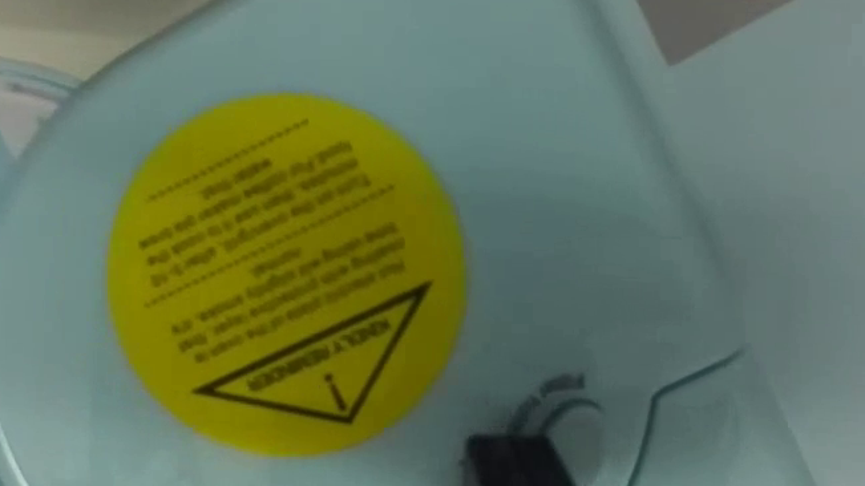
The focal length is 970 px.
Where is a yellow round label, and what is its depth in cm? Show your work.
Location: (287, 286)
Edge pixels: (285, 94), (285, 454)
Apparent size = 454 − 94 = 360 px
True size ≈ 6.3 cm
Depth = focal length × true size ÷ apparent size = 970 × 6.3 ÷ 360 = 17.0 cm
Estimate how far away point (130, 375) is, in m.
0.178
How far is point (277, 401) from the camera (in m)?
0.176
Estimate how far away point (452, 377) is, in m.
0.172
